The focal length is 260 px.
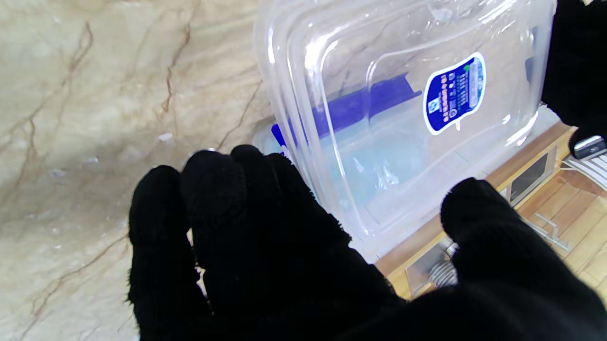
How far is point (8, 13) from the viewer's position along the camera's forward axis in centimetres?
10.6

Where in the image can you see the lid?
[379,94]

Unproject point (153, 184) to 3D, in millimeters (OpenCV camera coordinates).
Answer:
(-54, 5, 93)

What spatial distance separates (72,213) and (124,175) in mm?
49

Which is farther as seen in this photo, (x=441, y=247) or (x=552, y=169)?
(x=552, y=169)

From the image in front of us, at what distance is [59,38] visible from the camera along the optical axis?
0.12 metres

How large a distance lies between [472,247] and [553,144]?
0.84 m

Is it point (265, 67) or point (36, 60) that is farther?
point (265, 67)

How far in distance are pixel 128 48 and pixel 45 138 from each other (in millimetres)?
72

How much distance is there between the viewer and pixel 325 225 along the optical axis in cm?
9.8

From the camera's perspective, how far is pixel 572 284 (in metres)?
0.06

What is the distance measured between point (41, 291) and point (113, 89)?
0.22 meters

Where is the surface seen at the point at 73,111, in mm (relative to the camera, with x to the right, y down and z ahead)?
(-130, -33, 145)

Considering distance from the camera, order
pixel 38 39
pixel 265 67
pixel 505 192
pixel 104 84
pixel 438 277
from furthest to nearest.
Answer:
pixel 505 192 > pixel 438 277 > pixel 265 67 > pixel 104 84 > pixel 38 39

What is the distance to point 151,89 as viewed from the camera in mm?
159

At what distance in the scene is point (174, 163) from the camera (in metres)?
0.21

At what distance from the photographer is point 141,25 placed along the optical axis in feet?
0.44

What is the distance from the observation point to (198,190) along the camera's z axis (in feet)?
0.27
